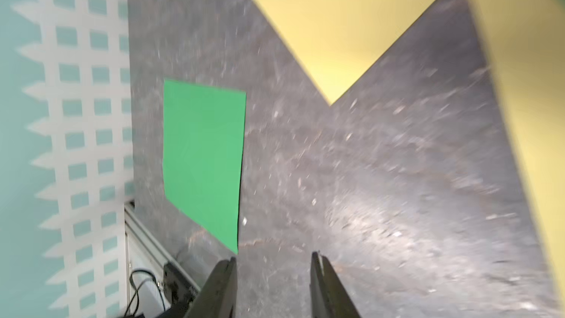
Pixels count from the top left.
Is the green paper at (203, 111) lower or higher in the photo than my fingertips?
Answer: higher
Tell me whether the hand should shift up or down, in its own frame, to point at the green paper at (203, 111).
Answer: down
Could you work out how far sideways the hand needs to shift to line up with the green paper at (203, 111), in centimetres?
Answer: left: 9.0
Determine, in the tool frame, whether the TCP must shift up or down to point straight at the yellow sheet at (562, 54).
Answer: up
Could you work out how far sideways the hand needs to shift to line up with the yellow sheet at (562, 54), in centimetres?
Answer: right: 14.4
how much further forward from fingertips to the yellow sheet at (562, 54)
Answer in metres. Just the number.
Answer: 0.067
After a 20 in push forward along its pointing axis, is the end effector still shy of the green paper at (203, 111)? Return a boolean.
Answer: false
